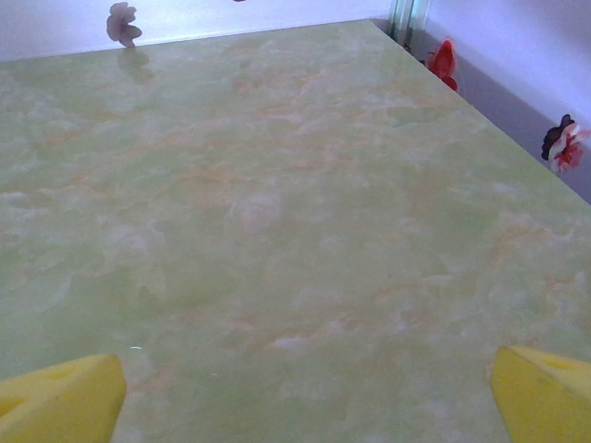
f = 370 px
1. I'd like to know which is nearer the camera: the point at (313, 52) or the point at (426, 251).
Comparing the point at (313, 52) with the point at (426, 251), the nearer to the camera is the point at (426, 251).
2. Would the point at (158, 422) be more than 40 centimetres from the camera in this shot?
no
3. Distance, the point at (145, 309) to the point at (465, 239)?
The actual distance between the point at (145, 309) and the point at (465, 239) is close to 17.8 centimetres.
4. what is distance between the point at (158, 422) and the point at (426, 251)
The segment joining the point at (158, 422) and the point at (426, 251) has a length of 15.5 centimetres.
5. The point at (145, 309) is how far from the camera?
The camera is separated from the point at (145, 309) by 18.2 centimetres.
